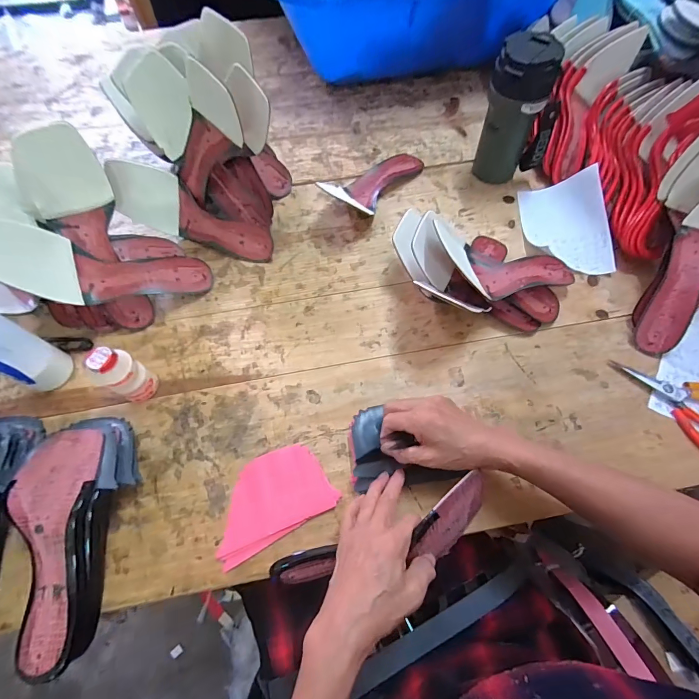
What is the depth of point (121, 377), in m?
0.420
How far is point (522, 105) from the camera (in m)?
0.523
